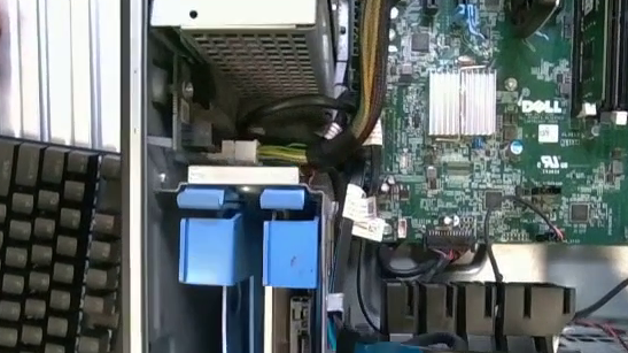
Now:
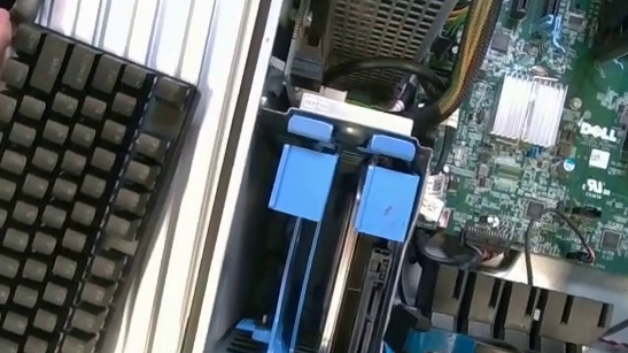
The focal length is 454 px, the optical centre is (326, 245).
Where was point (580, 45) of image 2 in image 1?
[502, 25]
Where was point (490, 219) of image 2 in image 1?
[448, 219]
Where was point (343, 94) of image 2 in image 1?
[253, 144]
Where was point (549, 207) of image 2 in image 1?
[507, 194]
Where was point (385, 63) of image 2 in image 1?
[290, 103]
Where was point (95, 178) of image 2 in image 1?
[63, 265]
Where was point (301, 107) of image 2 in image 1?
[189, 180]
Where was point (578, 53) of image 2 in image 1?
[502, 33]
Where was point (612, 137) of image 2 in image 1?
[557, 108]
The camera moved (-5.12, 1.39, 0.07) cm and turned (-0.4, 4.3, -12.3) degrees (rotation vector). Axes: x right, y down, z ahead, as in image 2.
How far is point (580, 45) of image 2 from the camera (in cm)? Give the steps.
Same point in image 1: (502, 25)
Lens distortion: small
Corrected for the turn = (502, 25) rotated by (0.4, -4.3, 12.3) degrees = (506, 65)
Parallax in x = 506 - 580 = -74 px
Pixels from centre = 506 - 326 = 180 px
Depth = (focal length × move right - pixels from centre × move ahead) / parallax = (454 × (-5.12) - 180 × 0.07) / (-74) = (-2324.48 - 12.6) / (-74) = -2337.08 / (-74) = 31.6 cm
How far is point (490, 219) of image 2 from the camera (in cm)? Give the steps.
Same point in image 1: (448, 219)
Lens distortion: small
Corrected for the turn = (448, 219) rotated by (0.4, -4.3, 12.3) degrees = (415, 239)
Parallax in x = 415 - 490 = -75 px
Pixels from centre = 415 - 326 = 89 px
Depth = (focal length × move right - pixels from centre × move ahead) / parallax = (454 × (-5.12) - 89 × 0.07) / (-75) = (-2324.48 - 6.23) / (-75) = -2330.71 / (-75) = 31.1 cm
